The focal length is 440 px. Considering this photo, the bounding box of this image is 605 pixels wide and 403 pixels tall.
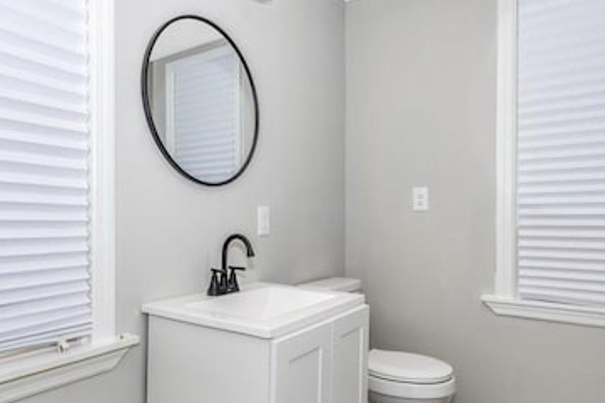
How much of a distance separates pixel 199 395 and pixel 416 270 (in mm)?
1579

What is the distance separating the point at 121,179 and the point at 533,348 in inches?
80.8

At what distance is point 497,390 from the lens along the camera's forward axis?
2290 millimetres

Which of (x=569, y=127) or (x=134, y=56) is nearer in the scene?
(x=134, y=56)

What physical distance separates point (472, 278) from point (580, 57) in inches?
44.9

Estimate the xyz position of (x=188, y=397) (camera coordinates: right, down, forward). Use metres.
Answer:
(-0.35, 0.60, 1.30)

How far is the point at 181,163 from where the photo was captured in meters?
1.58

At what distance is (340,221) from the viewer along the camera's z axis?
106 inches

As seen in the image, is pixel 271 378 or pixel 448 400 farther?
pixel 448 400

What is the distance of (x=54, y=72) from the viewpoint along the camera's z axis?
1209 millimetres

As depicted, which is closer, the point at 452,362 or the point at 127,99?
the point at 127,99

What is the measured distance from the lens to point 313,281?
238 centimetres

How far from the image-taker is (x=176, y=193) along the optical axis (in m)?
1.56

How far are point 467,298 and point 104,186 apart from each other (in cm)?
190

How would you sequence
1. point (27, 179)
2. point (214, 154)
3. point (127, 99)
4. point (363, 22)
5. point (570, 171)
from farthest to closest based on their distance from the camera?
point (363, 22) → point (570, 171) → point (214, 154) → point (127, 99) → point (27, 179)

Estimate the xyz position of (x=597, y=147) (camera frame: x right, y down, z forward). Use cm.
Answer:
(130, -23, 212)

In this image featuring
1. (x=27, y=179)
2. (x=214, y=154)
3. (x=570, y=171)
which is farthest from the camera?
(x=570, y=171)

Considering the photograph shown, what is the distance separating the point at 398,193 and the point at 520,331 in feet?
3.05

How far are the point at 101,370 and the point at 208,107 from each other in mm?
1015

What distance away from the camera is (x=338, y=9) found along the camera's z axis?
2716 millimetres

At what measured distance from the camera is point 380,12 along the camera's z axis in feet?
8.77

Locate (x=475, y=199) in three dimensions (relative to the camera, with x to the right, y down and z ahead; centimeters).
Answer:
(88, 0, 238)

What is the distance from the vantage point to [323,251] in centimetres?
251
